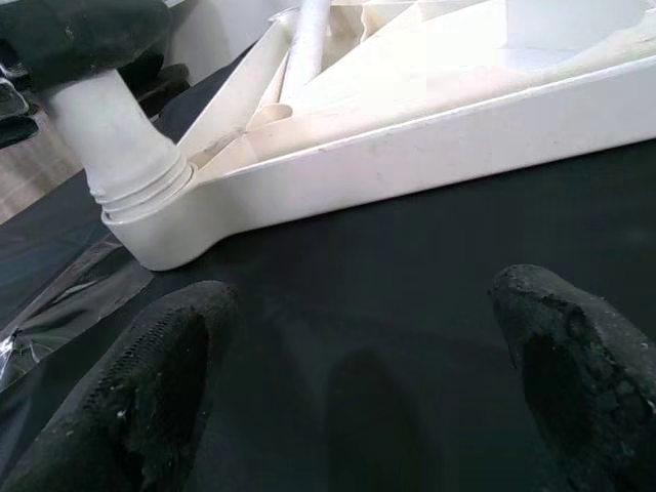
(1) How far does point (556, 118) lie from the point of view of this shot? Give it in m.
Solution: 0.176 meters.
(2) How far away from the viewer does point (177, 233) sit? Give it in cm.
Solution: 22.1 centimeters.
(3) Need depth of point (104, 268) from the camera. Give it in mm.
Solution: 260 millimeters.
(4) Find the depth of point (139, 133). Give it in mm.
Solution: 201 millimeters.
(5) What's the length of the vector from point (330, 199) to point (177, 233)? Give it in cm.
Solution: 8.3 centimeters.
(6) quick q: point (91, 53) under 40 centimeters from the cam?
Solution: Yes.
